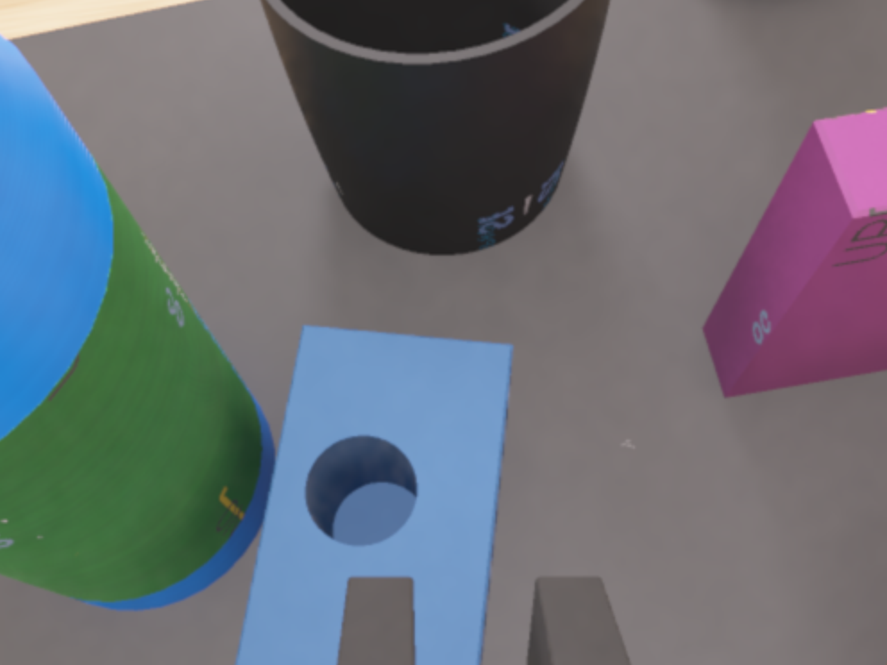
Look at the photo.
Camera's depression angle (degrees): 65 deg
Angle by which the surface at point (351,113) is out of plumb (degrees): 2 deg
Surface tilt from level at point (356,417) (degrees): 0 deg
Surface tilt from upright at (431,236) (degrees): 6 deg
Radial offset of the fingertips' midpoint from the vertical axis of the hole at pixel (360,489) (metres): 0.03 m
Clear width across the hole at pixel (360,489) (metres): 0.02 m
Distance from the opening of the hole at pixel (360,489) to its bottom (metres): 0.03 m
